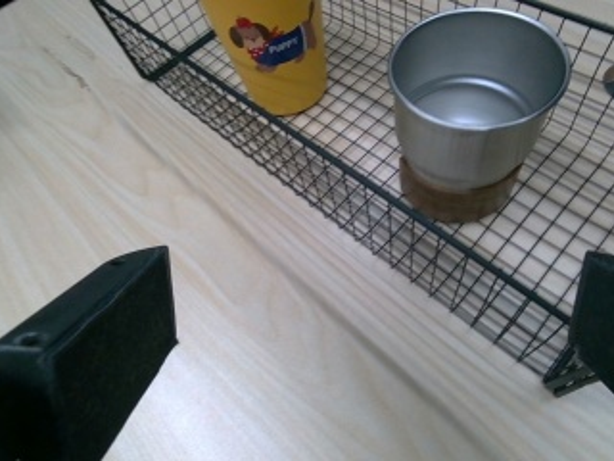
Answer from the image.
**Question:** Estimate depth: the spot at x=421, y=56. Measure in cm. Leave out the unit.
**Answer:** 21.2

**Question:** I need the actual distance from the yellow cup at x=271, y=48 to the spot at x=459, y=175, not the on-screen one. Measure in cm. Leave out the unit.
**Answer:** 13.7

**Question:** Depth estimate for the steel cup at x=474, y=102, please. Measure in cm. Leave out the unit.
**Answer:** 22.0

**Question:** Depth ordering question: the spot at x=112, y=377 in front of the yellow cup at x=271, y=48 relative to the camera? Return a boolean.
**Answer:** true

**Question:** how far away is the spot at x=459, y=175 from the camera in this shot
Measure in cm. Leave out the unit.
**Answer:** 19.6

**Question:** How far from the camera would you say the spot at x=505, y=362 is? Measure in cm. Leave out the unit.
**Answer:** 19.9

